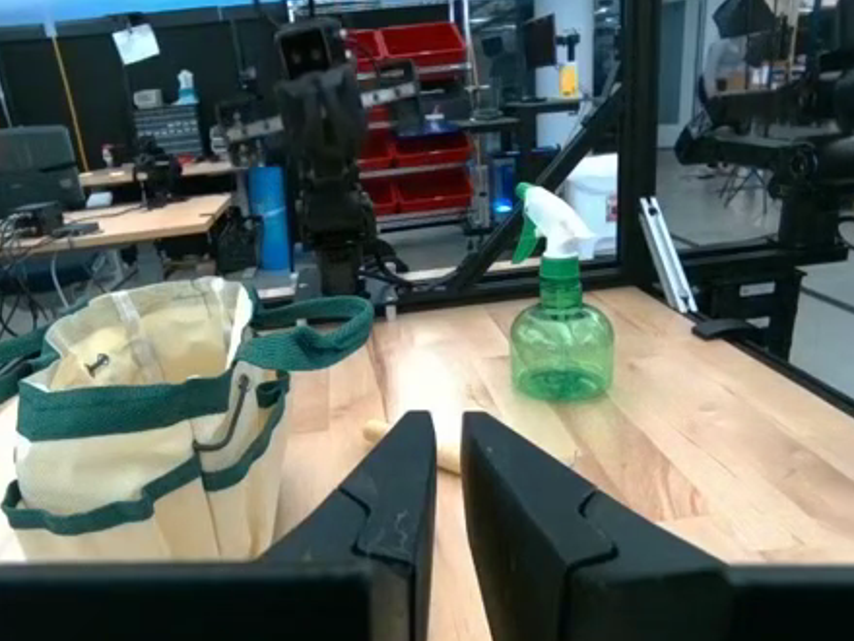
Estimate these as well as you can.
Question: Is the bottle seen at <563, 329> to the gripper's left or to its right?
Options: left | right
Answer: right

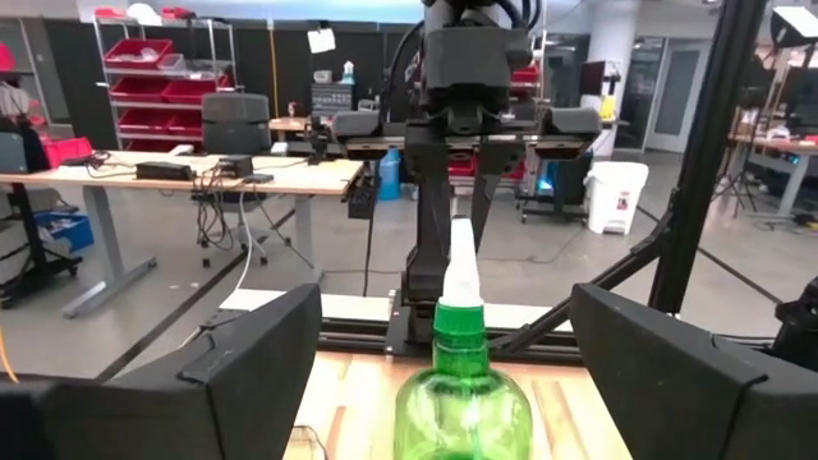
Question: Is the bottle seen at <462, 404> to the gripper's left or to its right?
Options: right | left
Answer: right

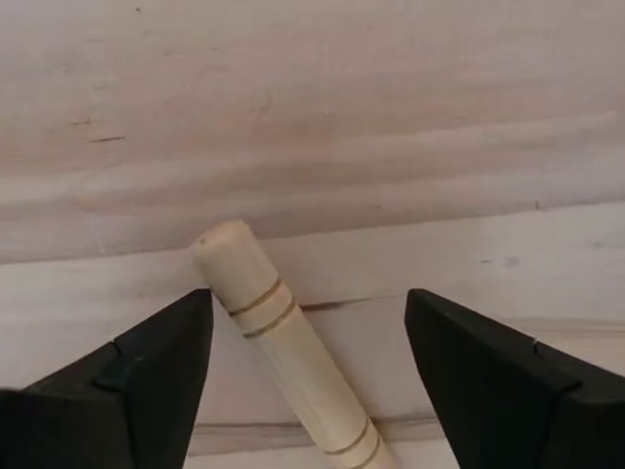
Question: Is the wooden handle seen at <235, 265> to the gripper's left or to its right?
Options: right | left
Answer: left

